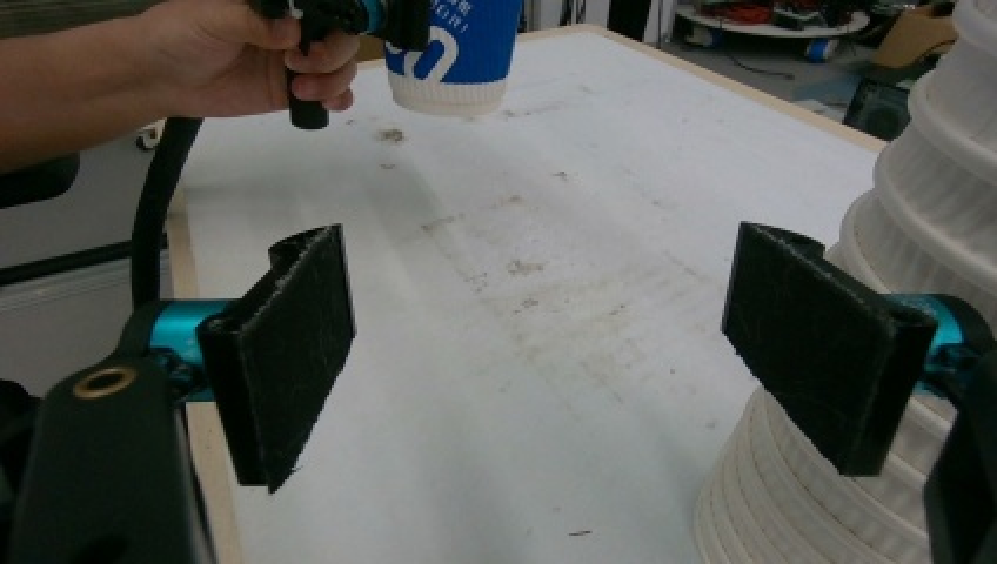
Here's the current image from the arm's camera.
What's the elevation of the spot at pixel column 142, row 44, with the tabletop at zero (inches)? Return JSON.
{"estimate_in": 4.6}
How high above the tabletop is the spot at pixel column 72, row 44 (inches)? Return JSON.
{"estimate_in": 4.5}
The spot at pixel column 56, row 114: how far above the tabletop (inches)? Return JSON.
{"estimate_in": 3.2}
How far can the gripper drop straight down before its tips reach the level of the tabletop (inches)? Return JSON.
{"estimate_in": 4.7}
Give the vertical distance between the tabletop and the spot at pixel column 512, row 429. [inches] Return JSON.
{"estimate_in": 0.0}
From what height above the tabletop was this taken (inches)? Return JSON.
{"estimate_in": 7.8}
